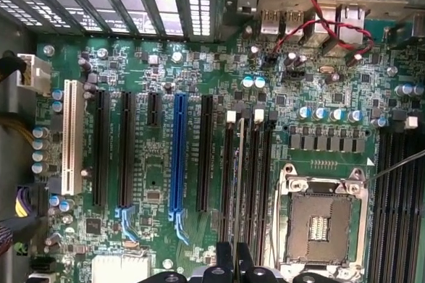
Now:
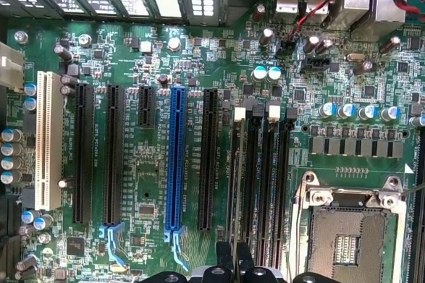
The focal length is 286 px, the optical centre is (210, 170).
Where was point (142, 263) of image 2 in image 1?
[150, 240]
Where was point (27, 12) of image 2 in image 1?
[55, 30]
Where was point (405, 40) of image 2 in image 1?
[367, 56]
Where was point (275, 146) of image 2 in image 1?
[260, 143]
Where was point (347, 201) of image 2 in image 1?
[319, 188]
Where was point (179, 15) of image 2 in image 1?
[181, 33]
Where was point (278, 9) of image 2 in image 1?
[262, 31]
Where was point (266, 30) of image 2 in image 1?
[253, 47]
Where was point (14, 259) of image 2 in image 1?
[43, 236]
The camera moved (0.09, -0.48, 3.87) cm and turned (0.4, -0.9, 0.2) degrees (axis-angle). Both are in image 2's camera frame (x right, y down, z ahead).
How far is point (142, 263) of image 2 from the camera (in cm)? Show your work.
In image 1: (150, 240)
Lens distortion: small
With the camera's turn undone = (150, 240) rotated by (-0.4, 0.9, -0.2) degrees = (155, 242)
Shift in y = 242 - 263 = -21 px
Pixels from centre = 242 - 170 = 72 px
Depth = (focal length * move down - pixels from centre * move ahead) / shift = (286 * (-0.48) - 72 * 3.87) / (-21) = (-137.28 - 278.64) / (-21) = -415.92 / (-21) = 19.8 cm
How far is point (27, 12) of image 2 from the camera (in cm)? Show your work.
In image 1: (55, 30)
Lens distortion: small
With the camera's turn undone = (55, 30) rotated by (-0.4, 0.9, -0.2) degrees = (61, 34)
Shift in x = 61 - 27 = 34 px
Pixels from centre = 61 - 210 = -149 px
Depth = (focal length * move right - pixels from centre * move ahead) / shift = (286 * 0.09 - (-149) * 3.87) / 34 = (25.74 - (-576.63)) / 34 = 602.37 / 34 = 17.7 cm
